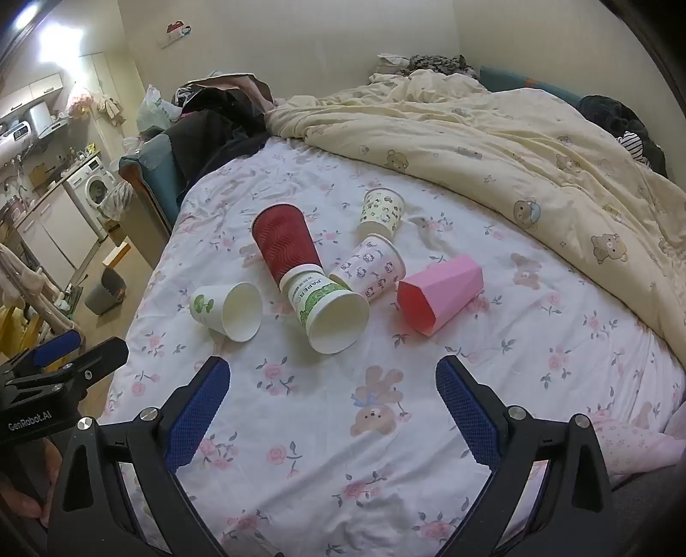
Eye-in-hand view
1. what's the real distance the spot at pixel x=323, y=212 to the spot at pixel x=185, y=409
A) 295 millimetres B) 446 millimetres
B) 446 millimetres
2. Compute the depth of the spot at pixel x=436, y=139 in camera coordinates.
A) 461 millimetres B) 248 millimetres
A) 461 millimetres
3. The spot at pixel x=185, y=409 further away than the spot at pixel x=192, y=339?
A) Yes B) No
B) No
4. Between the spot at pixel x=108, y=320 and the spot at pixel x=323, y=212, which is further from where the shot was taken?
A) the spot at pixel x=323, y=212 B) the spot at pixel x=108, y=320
B) the spot at pixel x=108, y=320
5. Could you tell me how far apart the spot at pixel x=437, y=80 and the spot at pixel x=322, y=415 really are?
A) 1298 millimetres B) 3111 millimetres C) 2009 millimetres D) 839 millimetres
A) 1298 millimetres
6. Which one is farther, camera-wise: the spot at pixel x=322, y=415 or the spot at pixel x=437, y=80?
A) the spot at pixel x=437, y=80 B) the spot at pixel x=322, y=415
A) the spot at pixel x=437, y=80
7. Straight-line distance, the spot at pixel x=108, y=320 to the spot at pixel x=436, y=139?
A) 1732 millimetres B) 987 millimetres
A) 1732 millimetres
